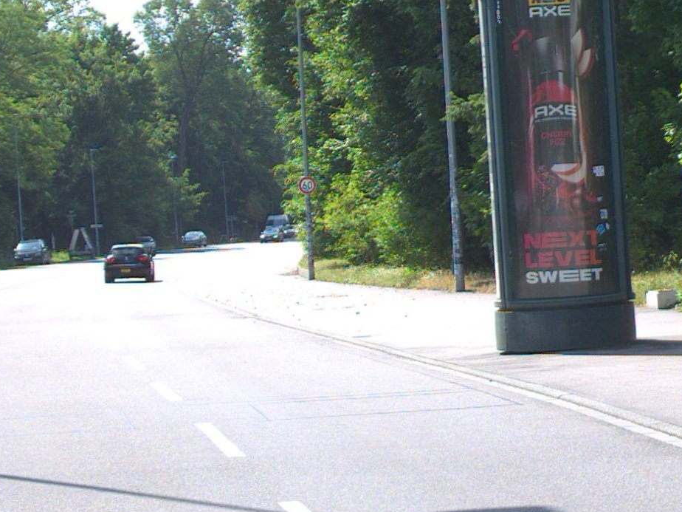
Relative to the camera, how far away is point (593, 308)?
27.0 m

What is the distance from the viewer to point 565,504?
46.8ft

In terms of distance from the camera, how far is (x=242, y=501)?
590 inches

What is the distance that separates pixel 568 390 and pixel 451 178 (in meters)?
41.2

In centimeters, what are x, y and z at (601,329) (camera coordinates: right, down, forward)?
(279, 79, 2697)

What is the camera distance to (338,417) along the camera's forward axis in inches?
821

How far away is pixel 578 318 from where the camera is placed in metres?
27.0

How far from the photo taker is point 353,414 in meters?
20.8

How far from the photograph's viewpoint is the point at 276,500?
15.0m

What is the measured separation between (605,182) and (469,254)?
37.0 meters

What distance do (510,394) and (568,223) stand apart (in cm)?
495

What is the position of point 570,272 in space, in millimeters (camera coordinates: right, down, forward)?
(2455, 177, 26974)

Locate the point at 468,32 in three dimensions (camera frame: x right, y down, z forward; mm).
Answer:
(2710, -4723, 53684)

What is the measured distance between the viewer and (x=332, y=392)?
2391cm

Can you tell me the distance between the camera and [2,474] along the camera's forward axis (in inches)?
681
